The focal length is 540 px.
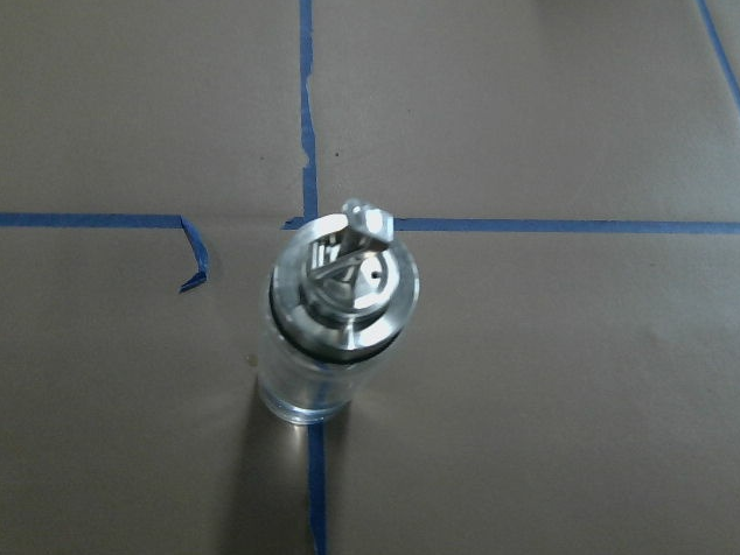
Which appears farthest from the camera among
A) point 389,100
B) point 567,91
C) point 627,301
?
point 567,91

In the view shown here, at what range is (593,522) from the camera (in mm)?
341

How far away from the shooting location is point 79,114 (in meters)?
0.38

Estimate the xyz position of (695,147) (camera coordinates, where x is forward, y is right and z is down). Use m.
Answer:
(0.469, 0.284, -0.114)

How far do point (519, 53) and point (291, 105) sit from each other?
8.32 inches

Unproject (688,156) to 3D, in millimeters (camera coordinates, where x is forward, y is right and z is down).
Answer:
(464, 275, -104)

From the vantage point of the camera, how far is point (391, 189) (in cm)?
40.0

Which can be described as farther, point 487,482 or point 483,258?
point 483,258

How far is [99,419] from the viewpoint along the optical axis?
0.31 m

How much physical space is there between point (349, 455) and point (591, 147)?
1.036ft

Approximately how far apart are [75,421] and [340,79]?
30.4 centimetres

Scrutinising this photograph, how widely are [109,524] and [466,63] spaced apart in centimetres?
42.0

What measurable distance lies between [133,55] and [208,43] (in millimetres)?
56

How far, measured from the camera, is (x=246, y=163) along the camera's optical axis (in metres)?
0.39

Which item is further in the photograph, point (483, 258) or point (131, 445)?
point (483, 258)

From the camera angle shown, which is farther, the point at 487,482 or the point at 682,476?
the point at 682,476

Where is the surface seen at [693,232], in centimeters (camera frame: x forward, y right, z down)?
(43.7, 26.3, -3.7)

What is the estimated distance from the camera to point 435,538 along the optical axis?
1.056ft

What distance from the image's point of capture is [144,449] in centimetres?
31.1

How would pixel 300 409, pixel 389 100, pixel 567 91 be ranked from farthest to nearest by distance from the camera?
pixel 567 91, pixel 389 100, pixel 300 409

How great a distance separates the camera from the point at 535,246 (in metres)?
0.40

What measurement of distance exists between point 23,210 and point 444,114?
30.8 centimetres

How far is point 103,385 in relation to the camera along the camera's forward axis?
31.9 cm
